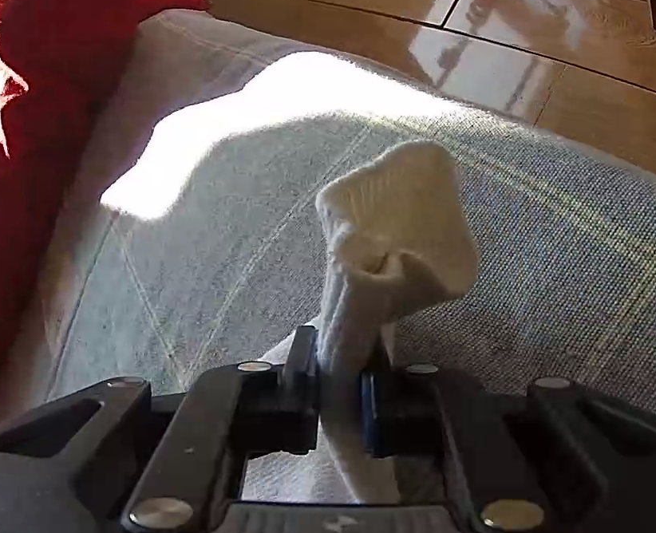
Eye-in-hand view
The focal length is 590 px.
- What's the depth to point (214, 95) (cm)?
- Approx. 39.4cm.
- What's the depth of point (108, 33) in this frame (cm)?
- Approx. 52.5cm.
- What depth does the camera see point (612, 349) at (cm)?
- Approx. 15.7cm.
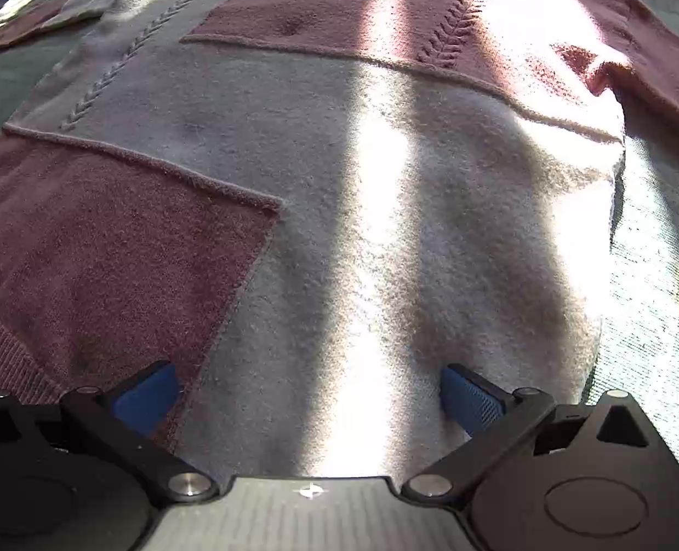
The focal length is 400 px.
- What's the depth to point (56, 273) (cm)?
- Approx. 17.8cm.
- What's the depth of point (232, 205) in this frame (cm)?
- Approx. 17.7cm.
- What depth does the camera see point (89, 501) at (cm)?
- Approx. 4.5cm.
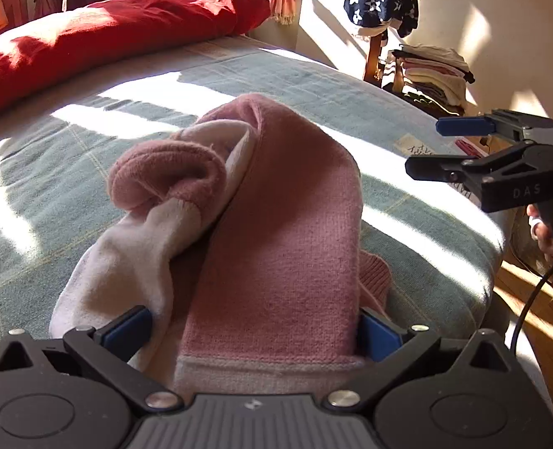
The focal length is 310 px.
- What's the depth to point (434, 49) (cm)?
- Approx. 99.8cm.
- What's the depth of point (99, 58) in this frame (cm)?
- Approx. 54.2cm.
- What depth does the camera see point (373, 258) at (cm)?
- Approx. 26.2cm.
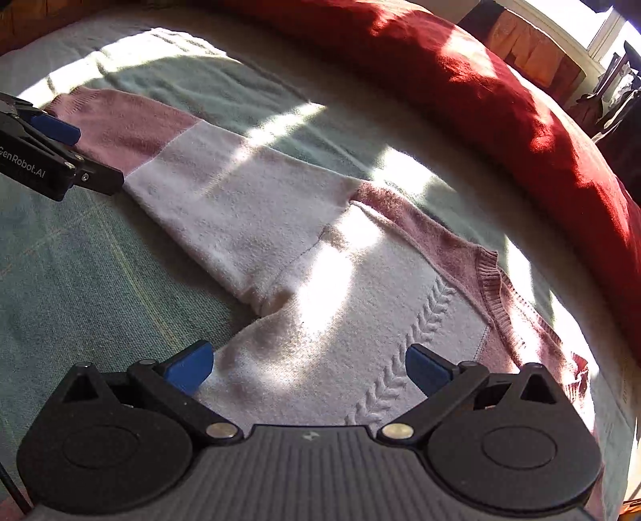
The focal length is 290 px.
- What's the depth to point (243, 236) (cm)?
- Approx. 20.9cm.
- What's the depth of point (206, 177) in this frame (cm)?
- Approx. 23.4cm.
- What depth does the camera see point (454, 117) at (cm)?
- Approx. 37.4cm.
